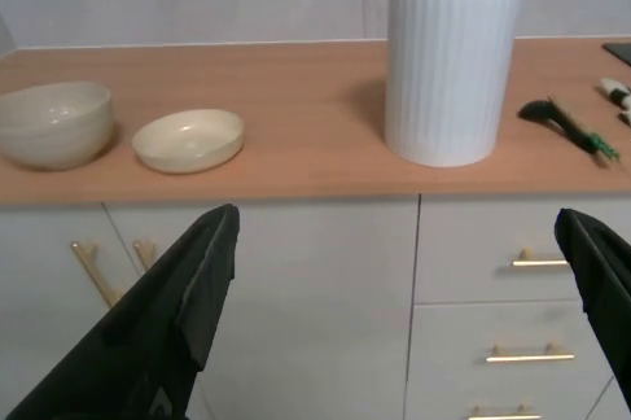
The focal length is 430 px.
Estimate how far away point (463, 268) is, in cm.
57.1
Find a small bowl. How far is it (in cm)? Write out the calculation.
Pixel: (191, 140)
Endpoints: (135, 150), (242, 133)
Size in pixels = √((242 − 135)² + (150 − 133)²) = 108 px
Real size ≈ 12.4 cm
Depth = focal length × real size / size in pixels = 430 × 12.4 / 108 = 49.4 cm
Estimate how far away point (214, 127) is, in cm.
55.5
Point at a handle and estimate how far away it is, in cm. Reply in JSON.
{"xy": [83, 250], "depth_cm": 52.3}
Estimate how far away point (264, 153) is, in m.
0.51
